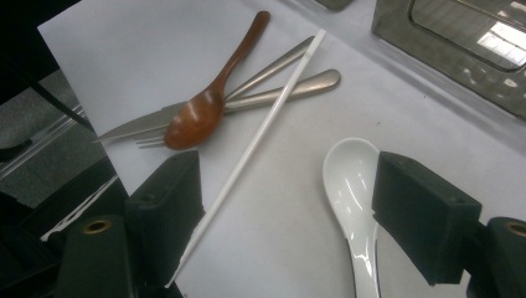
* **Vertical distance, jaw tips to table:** 9.5 centimeters
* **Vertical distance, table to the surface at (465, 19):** 5.3 centimeters
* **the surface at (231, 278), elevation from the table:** 0.0 centimeters
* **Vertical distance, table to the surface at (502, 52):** 4.3 centimeters
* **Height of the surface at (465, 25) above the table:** 4.8 centimeters
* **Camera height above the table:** 20.0 centimeters
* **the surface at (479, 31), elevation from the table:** 4.9 centimeters
